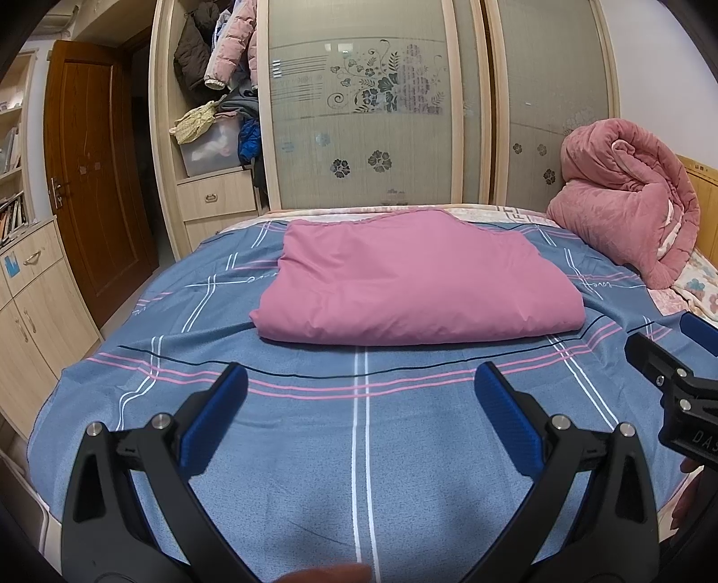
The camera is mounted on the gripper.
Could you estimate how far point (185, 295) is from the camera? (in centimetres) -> 50.3 centimetres
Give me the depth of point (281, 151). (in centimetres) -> 100.5 centimetres
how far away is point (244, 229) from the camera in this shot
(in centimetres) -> 78.7 centimetres
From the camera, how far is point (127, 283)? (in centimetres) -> 154.0 centimetres
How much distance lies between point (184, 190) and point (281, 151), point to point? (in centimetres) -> 56.7 centimetres
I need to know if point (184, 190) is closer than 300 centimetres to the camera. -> yes
